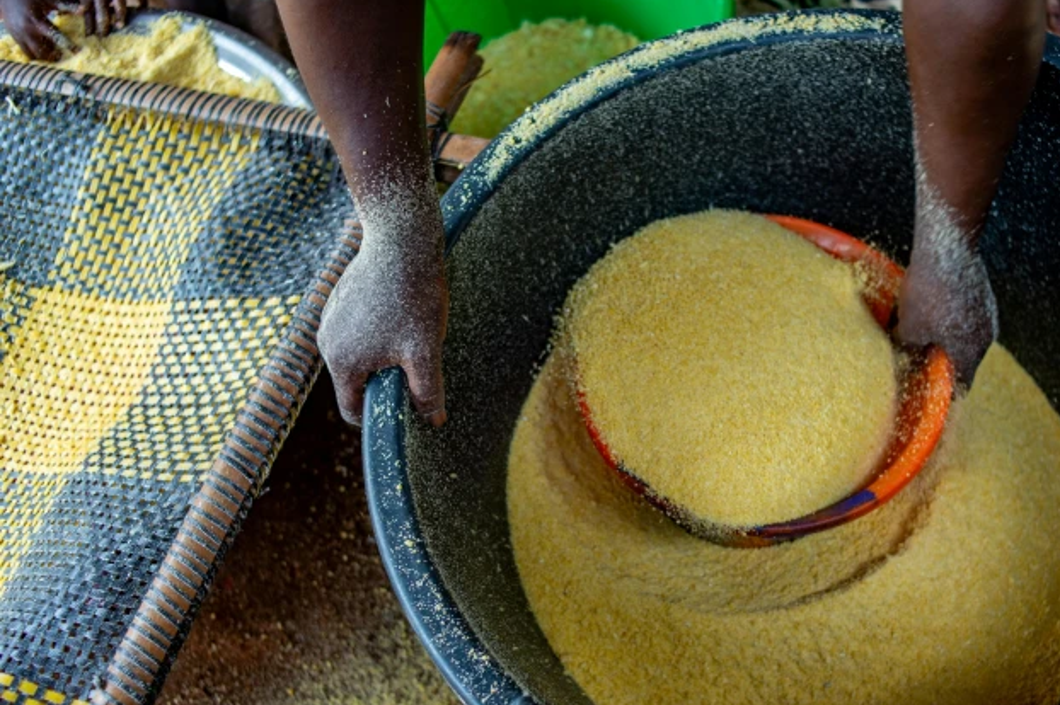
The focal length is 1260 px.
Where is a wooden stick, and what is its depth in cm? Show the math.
Pixel: (450, 79)
Edges: (432, 128), (469, 33)
Size in pixels = sqrt((469 - 432)^2 + (128 - 33)^2) = 102 px
Real size ≈ 8.5 cm
Depth = focal length * real size / size in pixels = 1260 * 8.5 / 102 = 105.0 cm
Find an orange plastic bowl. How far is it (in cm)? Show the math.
Pixel: (905, 436)
Edges: (691, 532), (939, 348)
Size in pixels = sqrt((939 - 691)^2 + (532 - 348)^2) = 309 px
Real size ≈ 21.6 cm
Depth = focal length * real size / size in pixels = 1260 * 21.6 / 309 = 88.1 cm
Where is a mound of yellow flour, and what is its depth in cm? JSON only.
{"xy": [825, 608], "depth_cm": 87.4}
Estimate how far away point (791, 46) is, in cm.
90.7
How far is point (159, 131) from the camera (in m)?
1.08
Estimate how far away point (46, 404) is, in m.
1.03
